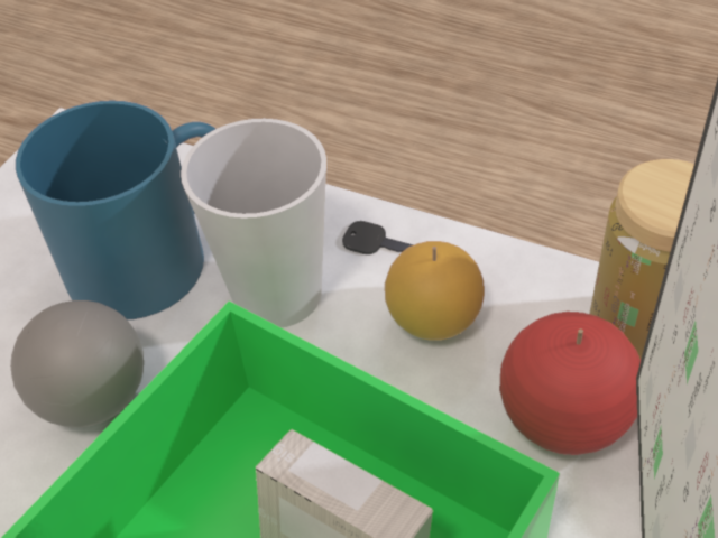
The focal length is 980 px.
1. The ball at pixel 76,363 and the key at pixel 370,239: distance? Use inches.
8.5
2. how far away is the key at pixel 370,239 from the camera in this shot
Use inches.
26.1
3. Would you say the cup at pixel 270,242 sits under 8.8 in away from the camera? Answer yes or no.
no
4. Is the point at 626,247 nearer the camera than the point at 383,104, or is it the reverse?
point at 626,247
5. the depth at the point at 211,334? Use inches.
20.8
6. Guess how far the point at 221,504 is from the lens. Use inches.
21.2
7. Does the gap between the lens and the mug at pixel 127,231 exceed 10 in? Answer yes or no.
yes
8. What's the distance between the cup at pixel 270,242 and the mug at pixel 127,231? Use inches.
3.5
